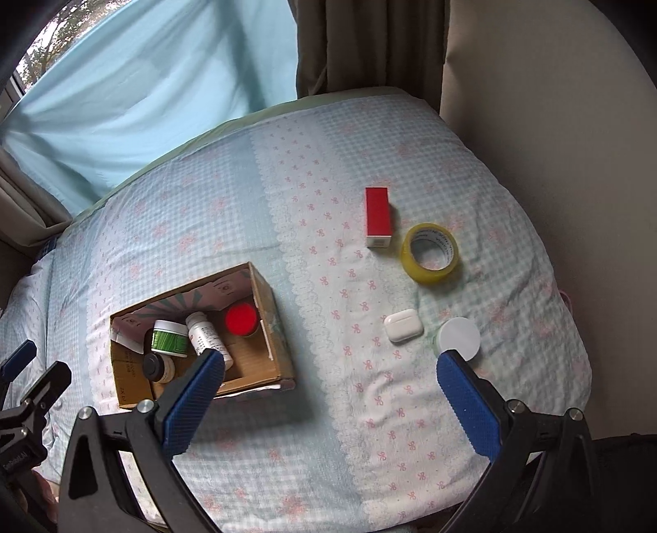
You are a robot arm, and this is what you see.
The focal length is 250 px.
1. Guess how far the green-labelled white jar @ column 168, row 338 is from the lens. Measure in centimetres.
34.6 centimetres.
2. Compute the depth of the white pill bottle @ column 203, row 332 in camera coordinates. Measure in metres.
0.364 metres.
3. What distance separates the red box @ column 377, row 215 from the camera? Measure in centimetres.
40.9 centimetres.
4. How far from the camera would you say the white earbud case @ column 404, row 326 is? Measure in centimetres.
36.9 centimetres.
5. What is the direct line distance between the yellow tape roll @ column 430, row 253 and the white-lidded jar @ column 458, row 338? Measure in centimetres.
16.0 centimetres.
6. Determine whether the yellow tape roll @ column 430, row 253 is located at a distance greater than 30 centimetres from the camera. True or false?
True.
